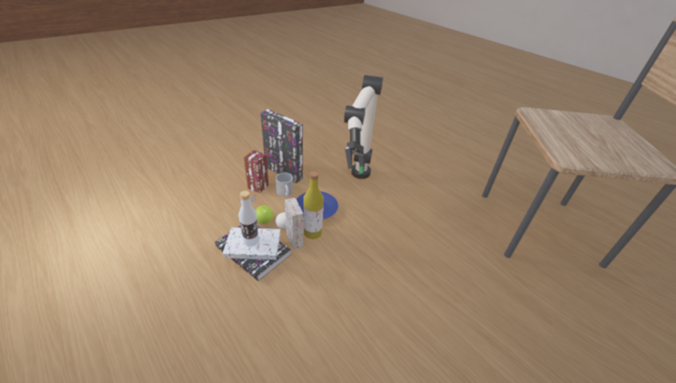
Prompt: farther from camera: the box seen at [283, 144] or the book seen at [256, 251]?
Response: The box.

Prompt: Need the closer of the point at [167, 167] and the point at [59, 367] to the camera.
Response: The point at [59, 367].

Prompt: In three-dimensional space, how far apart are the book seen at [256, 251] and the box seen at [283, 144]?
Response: 0.55m.

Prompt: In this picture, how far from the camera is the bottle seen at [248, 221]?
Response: 1.20m.

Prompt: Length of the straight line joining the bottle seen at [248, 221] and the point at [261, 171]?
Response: 0.40m.

